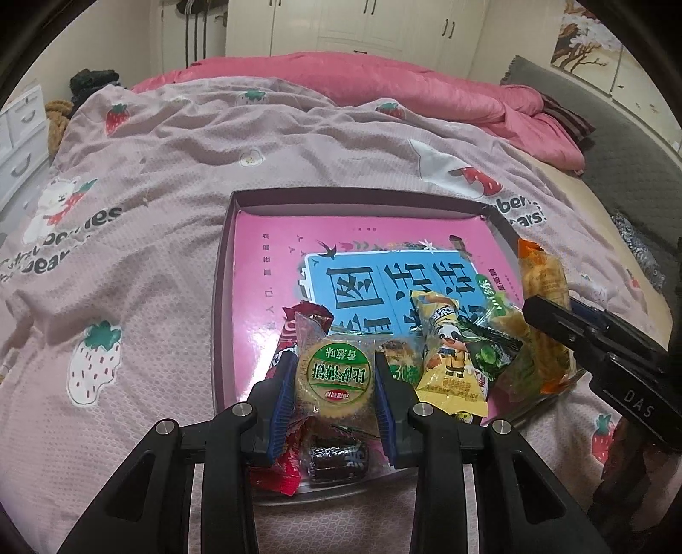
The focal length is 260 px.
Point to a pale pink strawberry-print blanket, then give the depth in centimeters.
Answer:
(148, 179), 21.6 centimeters

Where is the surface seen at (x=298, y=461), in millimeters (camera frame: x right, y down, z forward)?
(-17, 79, 104)

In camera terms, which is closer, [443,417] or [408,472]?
[443,417]

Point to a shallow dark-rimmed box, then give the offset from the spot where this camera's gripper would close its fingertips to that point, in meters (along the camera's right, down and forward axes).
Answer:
(219, 298), offset (-0.070, -0.031, 0.018)

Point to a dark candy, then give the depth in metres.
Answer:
(338, 458), 0.106 metres

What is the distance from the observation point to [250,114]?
315mm

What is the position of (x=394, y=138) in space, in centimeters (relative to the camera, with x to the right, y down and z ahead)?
(8.3, -21.7, 32.0)

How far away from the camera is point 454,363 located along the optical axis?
4.63 inches

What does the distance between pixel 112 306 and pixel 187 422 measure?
0.111 metres

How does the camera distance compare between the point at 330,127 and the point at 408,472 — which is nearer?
the point at 408,472

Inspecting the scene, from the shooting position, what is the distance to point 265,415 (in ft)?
0.252

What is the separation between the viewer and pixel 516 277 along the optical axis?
0.241 m

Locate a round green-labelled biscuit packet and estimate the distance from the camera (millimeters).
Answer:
[335,379], 100 millimeters

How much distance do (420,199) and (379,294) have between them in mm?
126

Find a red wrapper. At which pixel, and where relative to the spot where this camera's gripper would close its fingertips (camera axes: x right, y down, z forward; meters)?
[277,472], offset (-0.026, 0.046, -0.035)

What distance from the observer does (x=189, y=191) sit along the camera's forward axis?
0.761 feet

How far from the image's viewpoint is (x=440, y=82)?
564 mm

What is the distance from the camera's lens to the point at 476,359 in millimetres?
139

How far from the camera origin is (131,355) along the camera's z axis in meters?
0.139

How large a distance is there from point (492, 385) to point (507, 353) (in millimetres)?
23

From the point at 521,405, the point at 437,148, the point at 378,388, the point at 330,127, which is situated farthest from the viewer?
the point at 437,148

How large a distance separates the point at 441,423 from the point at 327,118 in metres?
0.458

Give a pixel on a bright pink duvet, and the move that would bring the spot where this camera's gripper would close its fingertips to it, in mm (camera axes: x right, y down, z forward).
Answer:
(383, 81), offset (116, -550, 352)
